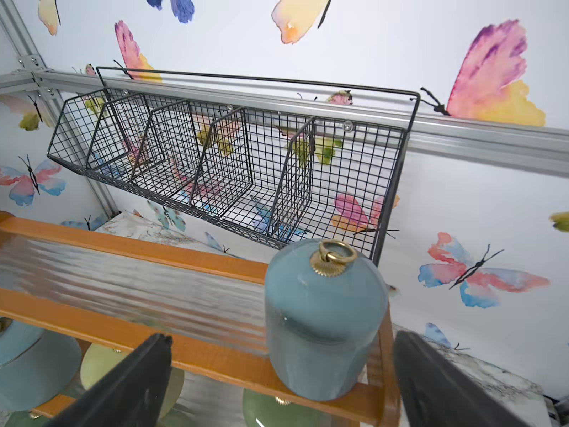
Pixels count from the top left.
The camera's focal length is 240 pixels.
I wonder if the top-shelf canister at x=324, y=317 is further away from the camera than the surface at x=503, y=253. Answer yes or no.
no
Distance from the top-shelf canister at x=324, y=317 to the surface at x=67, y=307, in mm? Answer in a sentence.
The 3D distance between the surface at x=67, y=307 and the top-shelf canister at x=324, y=317 comes to 237 millimeters.
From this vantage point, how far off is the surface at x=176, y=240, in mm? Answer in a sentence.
The distance from the camera to the surface at x=176, y=240 comes out to 685 millimeters.
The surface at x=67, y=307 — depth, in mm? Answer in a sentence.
From where the picture was taken, the surface at x=67, y=307 is about 212 millimeters away.
